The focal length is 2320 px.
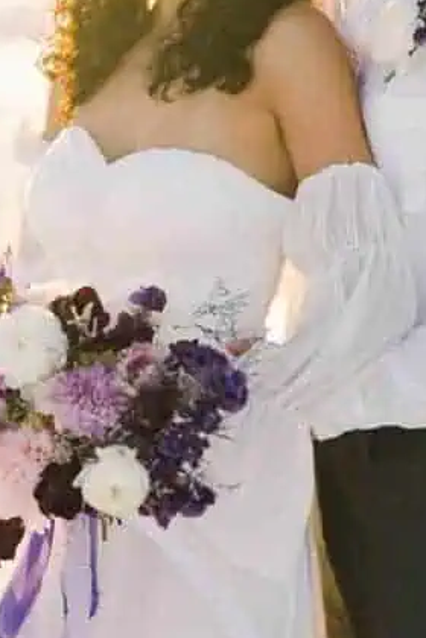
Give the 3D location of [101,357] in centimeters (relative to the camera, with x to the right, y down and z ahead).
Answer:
(-12, 4, 245)

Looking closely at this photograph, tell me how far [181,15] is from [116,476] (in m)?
0.70

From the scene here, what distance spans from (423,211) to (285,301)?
26 cm

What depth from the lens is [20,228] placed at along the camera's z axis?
2.94 metres

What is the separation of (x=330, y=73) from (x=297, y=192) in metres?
0.14

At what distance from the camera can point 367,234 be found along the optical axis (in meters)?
2.54

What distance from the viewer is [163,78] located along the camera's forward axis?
2798 mm

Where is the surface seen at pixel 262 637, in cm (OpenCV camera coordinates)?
(6, 37, 269)

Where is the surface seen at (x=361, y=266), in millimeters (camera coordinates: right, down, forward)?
(163, -57, 2534)

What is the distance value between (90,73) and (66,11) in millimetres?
121

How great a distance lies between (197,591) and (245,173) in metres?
0.49

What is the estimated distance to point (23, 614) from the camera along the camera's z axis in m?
2.73

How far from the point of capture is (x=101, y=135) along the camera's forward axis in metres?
2.86

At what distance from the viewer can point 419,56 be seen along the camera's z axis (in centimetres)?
257

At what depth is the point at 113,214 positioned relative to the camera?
273 centimetres

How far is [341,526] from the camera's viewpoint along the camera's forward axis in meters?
2.72

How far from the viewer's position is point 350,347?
2.53m

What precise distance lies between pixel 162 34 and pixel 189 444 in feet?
2.21
